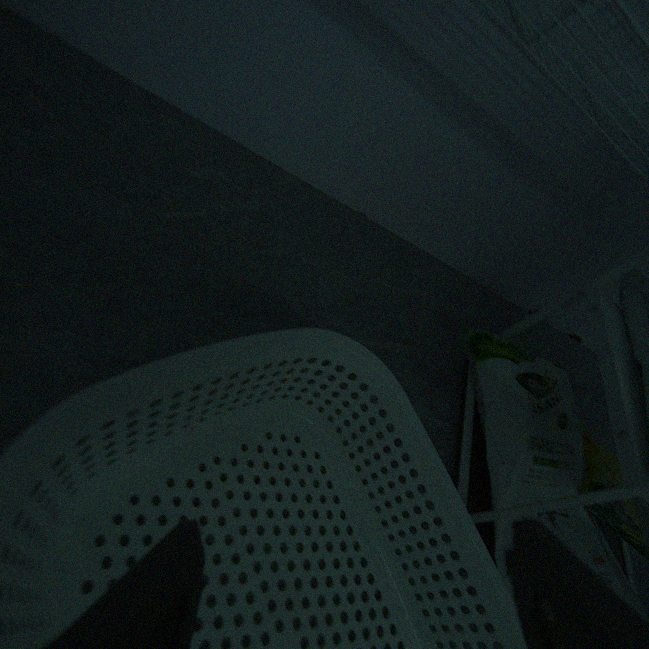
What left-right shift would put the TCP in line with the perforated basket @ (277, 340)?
Left 48 millimetres.
